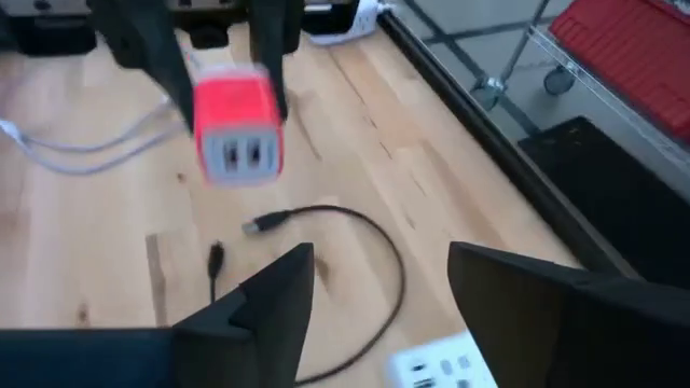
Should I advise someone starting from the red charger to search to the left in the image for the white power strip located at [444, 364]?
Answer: No
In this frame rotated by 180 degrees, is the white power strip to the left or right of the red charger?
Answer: Left
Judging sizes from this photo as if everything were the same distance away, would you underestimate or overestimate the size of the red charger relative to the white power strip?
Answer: Overestimate
